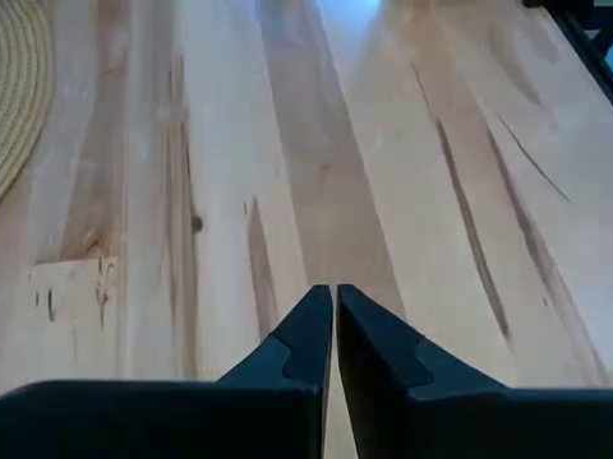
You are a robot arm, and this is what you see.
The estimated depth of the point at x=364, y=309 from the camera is 87 millimeters.
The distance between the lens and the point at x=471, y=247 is 213 millimeters.
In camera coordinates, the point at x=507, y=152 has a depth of 247 millimeters.
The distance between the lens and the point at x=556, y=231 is 223 millimeters.
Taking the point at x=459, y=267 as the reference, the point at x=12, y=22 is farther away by 52 millimeters.
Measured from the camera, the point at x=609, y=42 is 304 millimeters away.
